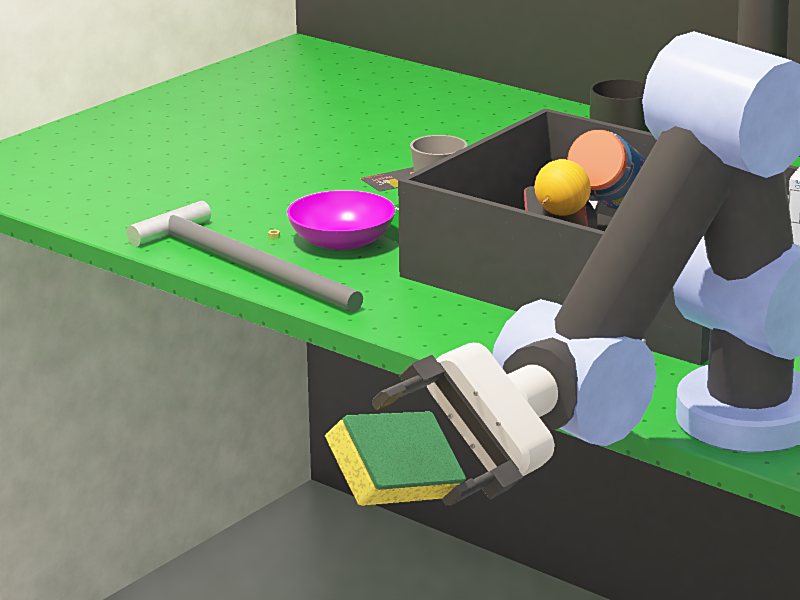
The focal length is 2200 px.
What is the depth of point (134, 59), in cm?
314.2
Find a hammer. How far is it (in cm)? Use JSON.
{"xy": [240, 253], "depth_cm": 256.5}
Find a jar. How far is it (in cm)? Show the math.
Location: (607, 165)
Opposite edges: (590, 182), (620, 137)
Span in pixels = √((620 − 590)² + (182 − 137)²) = 54 px
Real span ≈ 6.2 cm
Depth = focal length × real span ÷ span in pixels = 2200 × 6.2 ÷ 54 = 252.6 cm
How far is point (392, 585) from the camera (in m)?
3.42
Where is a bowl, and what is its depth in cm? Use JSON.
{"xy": [341, 218], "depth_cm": 268.4}
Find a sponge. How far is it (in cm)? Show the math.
Location: (394, 457)
Opposite edges: (392, 413), (399, 501)
Span in pixels = √((399 − 392)² + (501 − 413)²) = 88 px
Real span ≈ 7.7 cm
Depth = focal length × real span ÷ span in pixels = 2200 × 7.7 ÷ 88 = 192.5 cm
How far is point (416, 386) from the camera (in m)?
1.94
